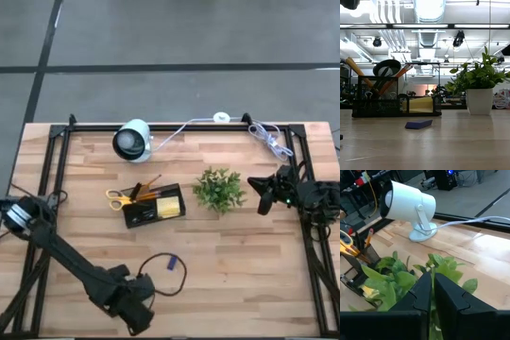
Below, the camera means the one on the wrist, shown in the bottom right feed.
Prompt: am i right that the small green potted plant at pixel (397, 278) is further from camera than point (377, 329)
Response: yes

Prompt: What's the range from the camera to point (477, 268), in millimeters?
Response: Roughly 338 mm.

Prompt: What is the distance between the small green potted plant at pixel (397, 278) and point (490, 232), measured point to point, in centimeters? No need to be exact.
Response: Roughly 34 cm.

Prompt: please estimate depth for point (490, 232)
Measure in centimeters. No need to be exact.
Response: The depth is 42 cm.

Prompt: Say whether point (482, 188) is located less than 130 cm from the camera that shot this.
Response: no

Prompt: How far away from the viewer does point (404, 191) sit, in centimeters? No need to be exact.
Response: Depth: 41 cm.

